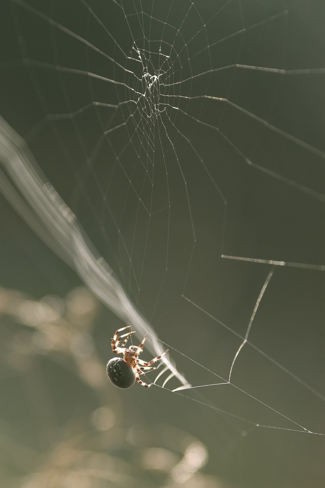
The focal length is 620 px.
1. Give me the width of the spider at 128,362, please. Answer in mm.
approx. 19 millimeters
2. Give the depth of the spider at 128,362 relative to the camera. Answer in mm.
approx. 212 millimeters
